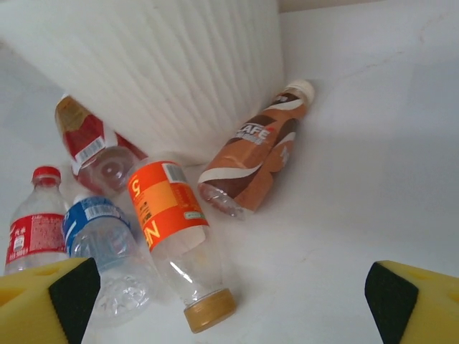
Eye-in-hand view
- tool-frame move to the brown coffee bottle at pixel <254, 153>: 2.0 centimetres right, 2.5 centimetres down and 15.9 centimetres forward.
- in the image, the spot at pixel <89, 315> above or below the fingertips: Below.
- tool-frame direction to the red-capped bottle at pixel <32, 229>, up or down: Down.
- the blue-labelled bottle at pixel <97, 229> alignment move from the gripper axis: 12.3 centimetres left and 9.1 centimetres down.
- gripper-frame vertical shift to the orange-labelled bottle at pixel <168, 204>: 6.3 centimetres down.
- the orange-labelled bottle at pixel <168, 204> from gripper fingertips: 16.0 centimetres.
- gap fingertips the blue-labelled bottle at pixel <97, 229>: 20.4 centimetres.
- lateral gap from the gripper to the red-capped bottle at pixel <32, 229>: 20.1 centimetres left.
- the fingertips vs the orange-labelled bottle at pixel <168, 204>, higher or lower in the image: Lower.
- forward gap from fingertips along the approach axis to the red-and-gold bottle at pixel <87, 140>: 22.3 centimetres.
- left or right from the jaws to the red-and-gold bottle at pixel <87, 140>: Left.
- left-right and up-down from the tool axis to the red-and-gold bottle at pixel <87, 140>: 16.0 centimetres left and 3.6 centimetres down.
